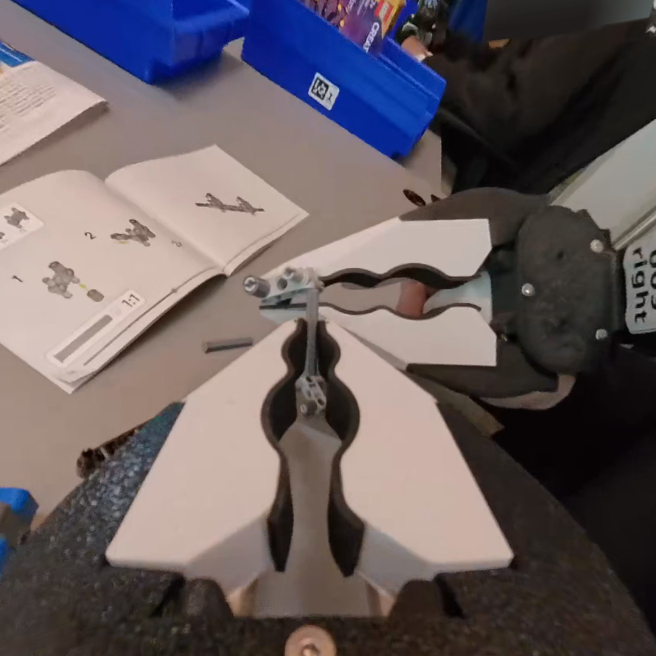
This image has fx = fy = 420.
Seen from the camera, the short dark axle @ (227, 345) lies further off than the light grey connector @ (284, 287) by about 8 centimeters.
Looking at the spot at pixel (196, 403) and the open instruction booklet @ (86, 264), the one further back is the open instruction booklet @ (86, 264).
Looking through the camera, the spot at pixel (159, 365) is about 21 centimeters away.
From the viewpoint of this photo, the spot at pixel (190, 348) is 23 centimeters away.
